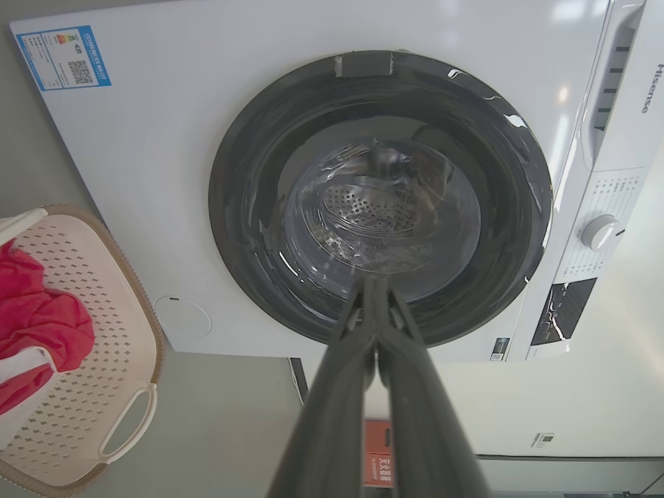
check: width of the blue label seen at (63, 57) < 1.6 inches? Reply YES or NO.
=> NO
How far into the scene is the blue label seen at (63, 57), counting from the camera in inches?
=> That's 17.2 inches.
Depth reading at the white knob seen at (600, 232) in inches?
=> Roughly 22.0 inches from the viewpoint.
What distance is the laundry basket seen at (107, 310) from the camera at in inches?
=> Depth: 19.5 inches.
